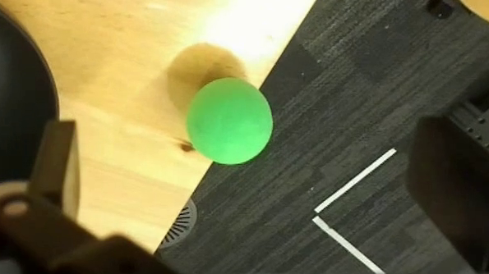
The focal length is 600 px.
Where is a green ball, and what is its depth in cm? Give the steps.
Pixel: (228, 117)
Edge pixels: (194, 98), (265, 144)
Size in pixels = √((265 − 194)² + (144 − 98)²) = 85 px
True size ≈ 6.1 cm
Depth = focal length × true size ÷ size in pixels = 600 × 6.1 ÷ 85 = 43.1 cm
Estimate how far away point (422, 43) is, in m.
1.376
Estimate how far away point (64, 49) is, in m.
0.411
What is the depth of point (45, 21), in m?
0.400
